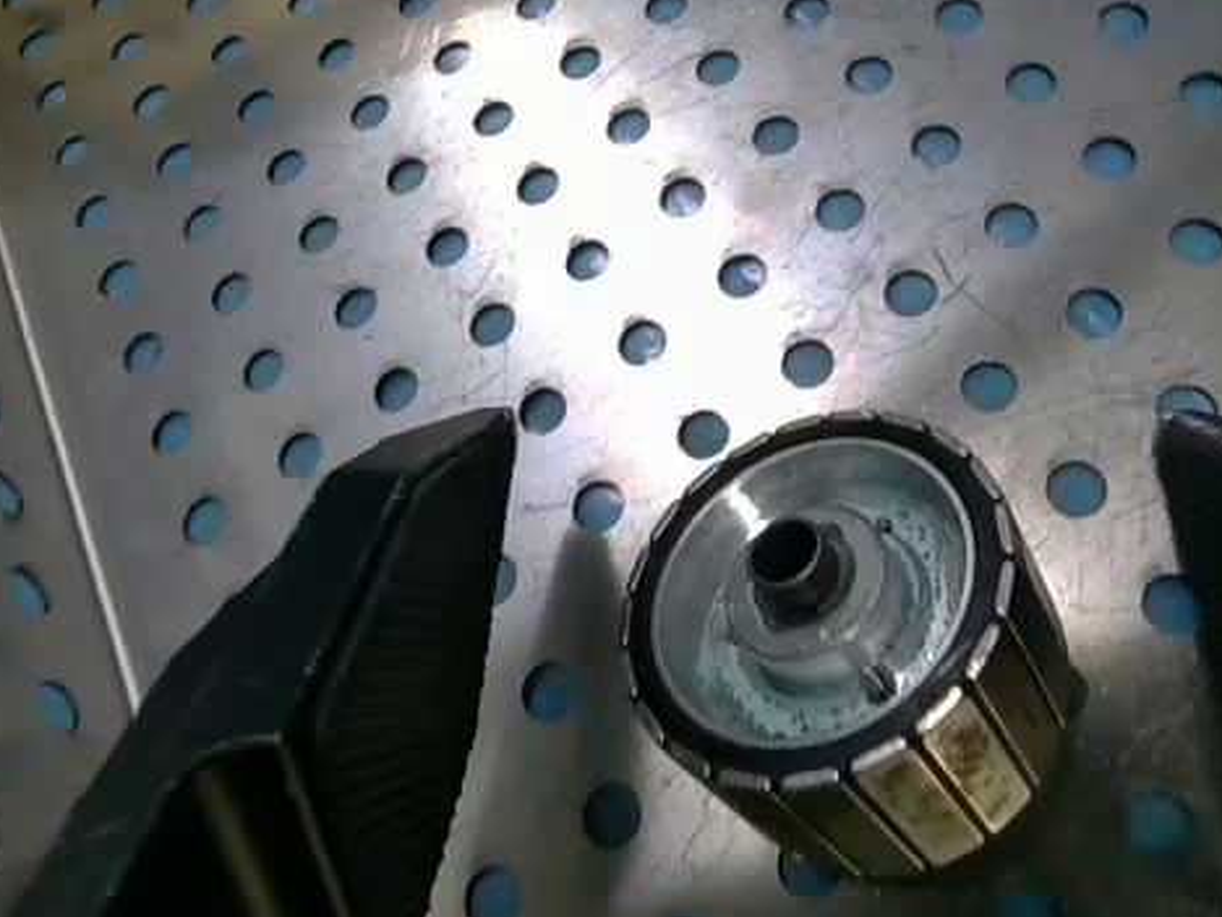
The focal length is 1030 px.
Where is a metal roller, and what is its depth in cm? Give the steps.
Position in the image: (847, 659)
Edges: (750, 444), (936, 868)
Apparent span = √((936 - 750)² + (868 - 444)²) = 463 px
Actual span ≈ 4.0 cm
Depth = focal length × actual span / apparent span = 1030 × 4.0 / 463 = 8.9 cm
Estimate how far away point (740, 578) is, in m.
0.09
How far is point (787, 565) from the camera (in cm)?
9.0
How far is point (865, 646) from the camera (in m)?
0.08
